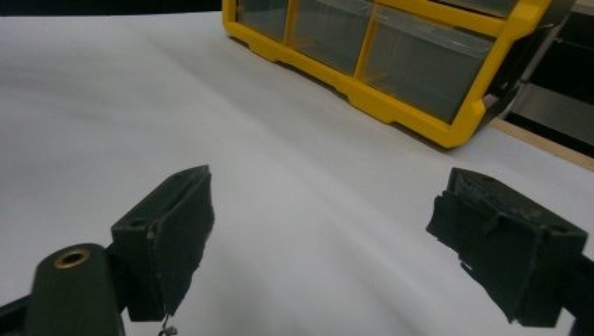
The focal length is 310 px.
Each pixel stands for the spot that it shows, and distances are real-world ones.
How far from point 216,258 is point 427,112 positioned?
24.5 cm

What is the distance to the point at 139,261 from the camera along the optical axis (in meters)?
0.06

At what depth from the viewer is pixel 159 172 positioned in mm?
222

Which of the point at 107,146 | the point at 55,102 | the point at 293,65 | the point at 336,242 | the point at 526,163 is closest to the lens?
the point at 336,242

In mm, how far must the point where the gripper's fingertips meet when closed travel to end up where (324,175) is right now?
135

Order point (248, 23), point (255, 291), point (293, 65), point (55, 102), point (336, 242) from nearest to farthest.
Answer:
point (255, 291) → point (336, 242) → point (55, 102) → point (293, 65) → point (248, 23)

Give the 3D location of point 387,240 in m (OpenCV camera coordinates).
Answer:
(0.060, 0.048, 0.202)

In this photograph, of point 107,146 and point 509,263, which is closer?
point 509,263

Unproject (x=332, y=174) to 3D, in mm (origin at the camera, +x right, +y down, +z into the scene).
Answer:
(29, 6, 249)

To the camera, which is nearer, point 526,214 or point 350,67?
point 526,214

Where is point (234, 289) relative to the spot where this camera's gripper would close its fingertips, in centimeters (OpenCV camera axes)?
(-4.2, 5.8, 5.0)

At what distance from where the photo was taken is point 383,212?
0.22 metres

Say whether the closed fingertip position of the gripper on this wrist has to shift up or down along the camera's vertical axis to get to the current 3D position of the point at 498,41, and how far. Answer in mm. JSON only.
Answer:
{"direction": "up", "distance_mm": 105}

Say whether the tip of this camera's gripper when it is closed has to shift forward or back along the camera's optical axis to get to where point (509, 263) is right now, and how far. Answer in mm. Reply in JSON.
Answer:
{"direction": "back", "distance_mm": 41}

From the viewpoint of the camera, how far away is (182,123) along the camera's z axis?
278mm

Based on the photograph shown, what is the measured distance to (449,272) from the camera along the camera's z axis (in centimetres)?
18.9

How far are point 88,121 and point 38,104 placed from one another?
0.183 feet

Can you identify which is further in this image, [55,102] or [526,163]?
[526,163]

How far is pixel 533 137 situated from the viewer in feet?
1.23

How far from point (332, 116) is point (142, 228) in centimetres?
28.1

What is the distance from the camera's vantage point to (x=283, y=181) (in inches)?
9.25

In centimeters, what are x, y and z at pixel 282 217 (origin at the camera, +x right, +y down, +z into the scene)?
(-1.0, 3.4, 20.5)

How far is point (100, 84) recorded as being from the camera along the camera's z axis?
0.31 meters

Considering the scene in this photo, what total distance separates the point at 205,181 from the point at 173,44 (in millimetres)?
413

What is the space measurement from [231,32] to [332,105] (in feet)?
0.76

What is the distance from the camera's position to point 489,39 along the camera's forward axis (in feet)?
0.80
